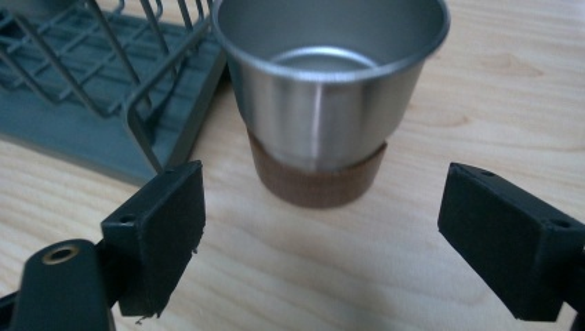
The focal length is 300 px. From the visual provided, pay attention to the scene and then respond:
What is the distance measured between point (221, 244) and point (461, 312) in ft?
0.350

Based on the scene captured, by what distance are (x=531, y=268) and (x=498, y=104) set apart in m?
0.161

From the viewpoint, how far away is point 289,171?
12.7 cm

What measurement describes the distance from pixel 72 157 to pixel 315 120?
0.140m

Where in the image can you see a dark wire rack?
(90, 88)

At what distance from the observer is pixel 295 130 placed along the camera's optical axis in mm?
101

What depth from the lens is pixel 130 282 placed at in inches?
2.48

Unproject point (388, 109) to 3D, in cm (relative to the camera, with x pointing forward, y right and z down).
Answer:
(9.8, 3.2, -1.8)

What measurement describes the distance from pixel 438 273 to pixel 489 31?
0.671ft

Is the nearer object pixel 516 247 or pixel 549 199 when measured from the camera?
pixel 516 247

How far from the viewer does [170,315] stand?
0.124 meters

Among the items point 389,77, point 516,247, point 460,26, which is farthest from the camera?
point 460,26

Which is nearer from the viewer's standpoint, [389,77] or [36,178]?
[389,77]

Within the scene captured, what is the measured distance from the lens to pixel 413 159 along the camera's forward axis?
16.5 centimetres

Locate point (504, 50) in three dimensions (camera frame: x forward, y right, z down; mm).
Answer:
(218, 155, -84)

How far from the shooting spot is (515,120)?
0.179m

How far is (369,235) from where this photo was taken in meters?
0.141

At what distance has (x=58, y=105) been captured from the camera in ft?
0.543
